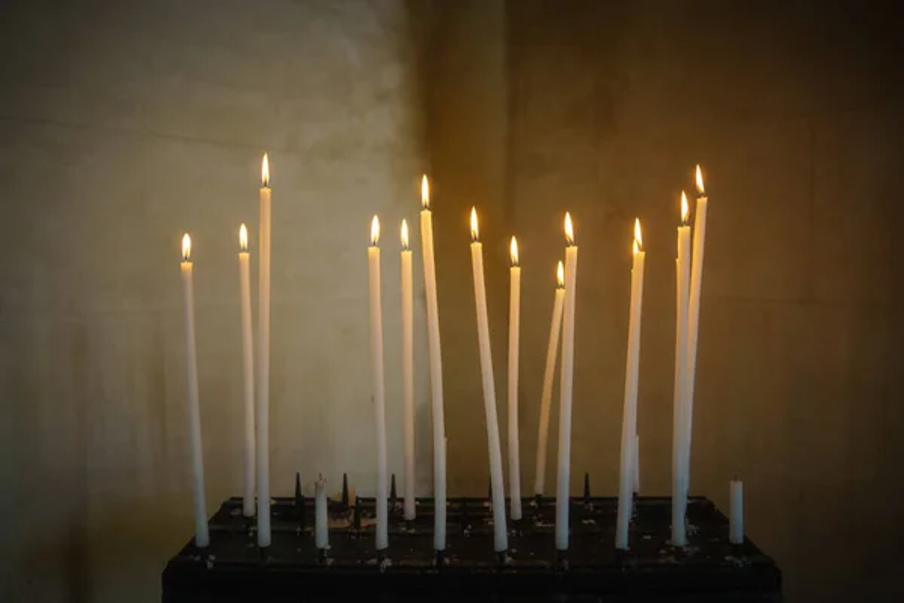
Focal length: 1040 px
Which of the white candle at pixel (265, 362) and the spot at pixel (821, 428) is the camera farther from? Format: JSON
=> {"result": "spot at pixel (821, 428)"}
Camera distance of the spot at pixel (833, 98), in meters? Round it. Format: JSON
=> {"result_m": 1.01}
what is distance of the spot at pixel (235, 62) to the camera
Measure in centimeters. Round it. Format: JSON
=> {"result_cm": 105}
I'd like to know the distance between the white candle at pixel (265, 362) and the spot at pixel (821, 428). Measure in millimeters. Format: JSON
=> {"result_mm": 556}
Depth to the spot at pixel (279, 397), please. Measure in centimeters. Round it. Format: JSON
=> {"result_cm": 111}
